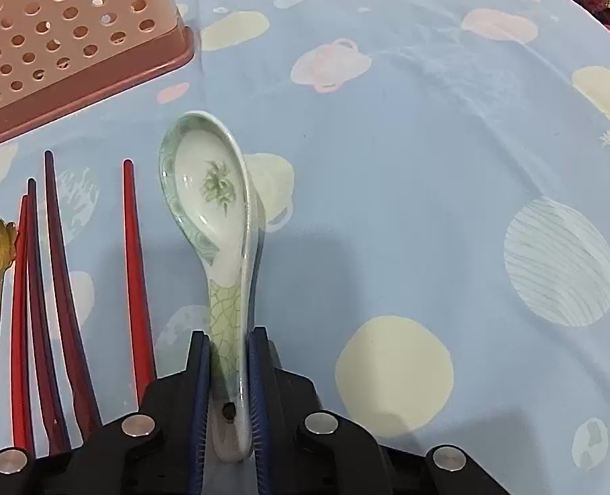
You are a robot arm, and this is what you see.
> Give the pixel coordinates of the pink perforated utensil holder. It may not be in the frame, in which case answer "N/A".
(34,13)
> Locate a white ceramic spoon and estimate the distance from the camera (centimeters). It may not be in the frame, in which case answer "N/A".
(215,208), 14 centimeters
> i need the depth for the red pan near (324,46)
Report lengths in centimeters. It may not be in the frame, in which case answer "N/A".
N/A
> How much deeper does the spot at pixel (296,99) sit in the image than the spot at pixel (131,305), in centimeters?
It's 5 centimeters farther away.
